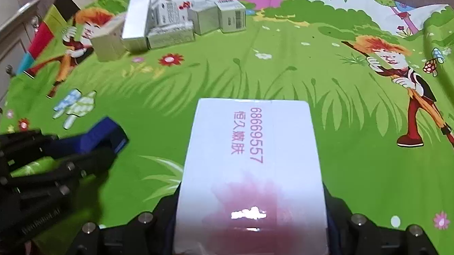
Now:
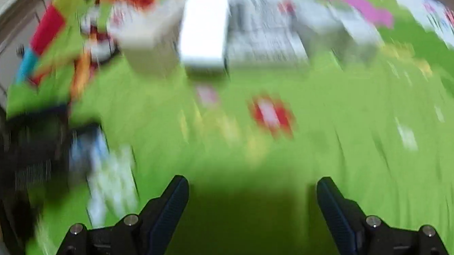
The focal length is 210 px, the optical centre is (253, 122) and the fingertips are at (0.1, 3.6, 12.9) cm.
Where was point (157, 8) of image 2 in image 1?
[111, 21]
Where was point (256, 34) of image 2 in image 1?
[165, 23]
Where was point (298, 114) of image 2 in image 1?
[185, 56]
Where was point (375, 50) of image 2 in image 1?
[249, 18]
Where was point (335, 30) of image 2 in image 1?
[214, 11]
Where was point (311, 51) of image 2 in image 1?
[197, 25]
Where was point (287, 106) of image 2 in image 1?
[180, 54]
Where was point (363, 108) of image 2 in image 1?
[230, 47]
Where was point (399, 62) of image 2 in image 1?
[274, 22]
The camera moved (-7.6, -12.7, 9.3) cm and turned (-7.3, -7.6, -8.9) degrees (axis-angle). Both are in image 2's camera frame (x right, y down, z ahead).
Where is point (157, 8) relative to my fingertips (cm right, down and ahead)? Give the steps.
In image 1: (111, 21)
Lens distortion: too large to triangulate
Estimated depth ≈ 19.0 cm
Right of the camera ≈ -10.6 cm
Down from the camera ≈ -12.7 cm
Offset = (right, down, depth) − fingertips = (-10.6, -12.7, 19.0) − (0.1, 3.6, 12.9) = (-10.7, -16.3, 6.1) cm
Between the fingers? no
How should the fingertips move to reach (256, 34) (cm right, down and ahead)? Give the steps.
In image 1: (165, 23)
Lens distortion: too large to triangulate
Estimated depth ≈ 18.9 cm
Right of the camera ≈ 0.3 cm
Down from the camera ≈ -8.5 cm
Offset = (right, down, depth) − fingertips = (0.3, -8.5, 18.9) − (0.1, 3.6, 12.9) = (0.2, -12.1, 6.0) cm
Between the fingers? no
